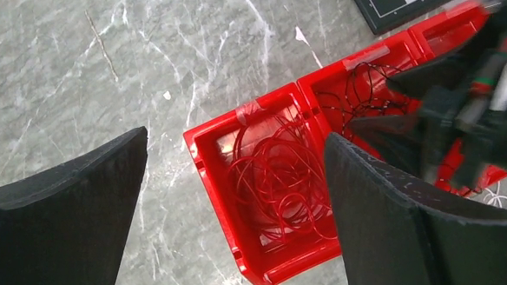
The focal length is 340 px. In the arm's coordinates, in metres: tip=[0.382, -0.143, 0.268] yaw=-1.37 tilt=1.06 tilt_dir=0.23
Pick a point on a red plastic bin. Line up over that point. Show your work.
Red plastic bin: pixel (269, 263)
Where the gripper would land: (255, 148)
Gap right in the picture ≈ 0.016 m
Gap up in the picture ≈ -0.118 m
Picture right, in the arm's axes = (cos(yaw), sin(yaw)) = (cos(-1.37), sin(-1.37)) = (0.199, -0.980)
Picture up, in the arm's axes = (-sin(yaw), cos(yaw)) = (0.980, 0.199)
Move = gap right · picture right + gap up · picture up = 0.016 · (0.199, -0.980) + (-0.118) · (0.980, 0.199) = (-0.112, -0.039) m
New position = tip + move = (0.382, -0.143) + (-0.112, -0.039) = (0.270, -0.182) m
Distance to move = √((-0.112)² + (-0.039)²) = 0.119 m
Lined up to begin with (within 0.02 m)? 0.119 ≥ 0.02, so no
